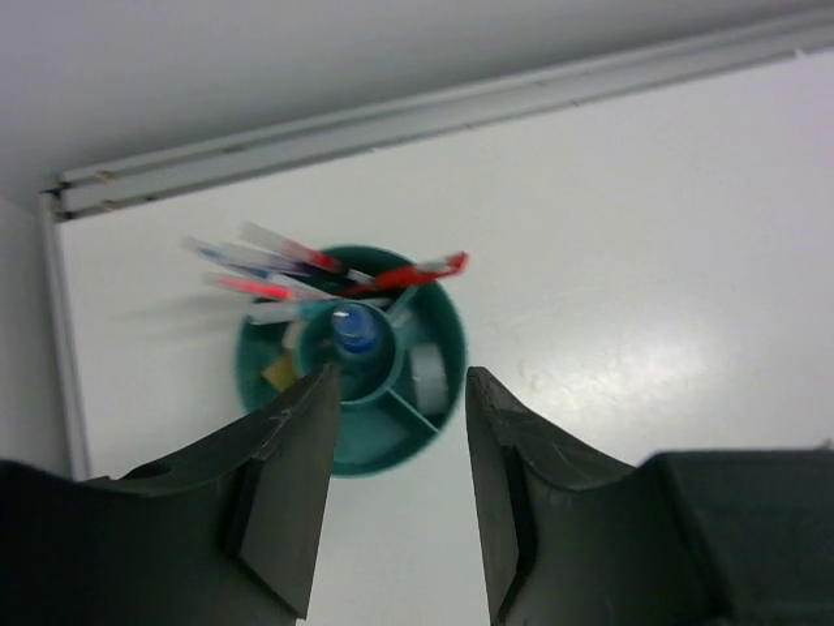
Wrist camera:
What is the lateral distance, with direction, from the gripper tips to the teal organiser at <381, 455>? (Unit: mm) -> left by 21 mm
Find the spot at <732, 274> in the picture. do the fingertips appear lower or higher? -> lower
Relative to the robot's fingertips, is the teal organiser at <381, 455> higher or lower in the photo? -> lower
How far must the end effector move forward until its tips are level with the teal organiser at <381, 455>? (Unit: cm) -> 6.6 cm
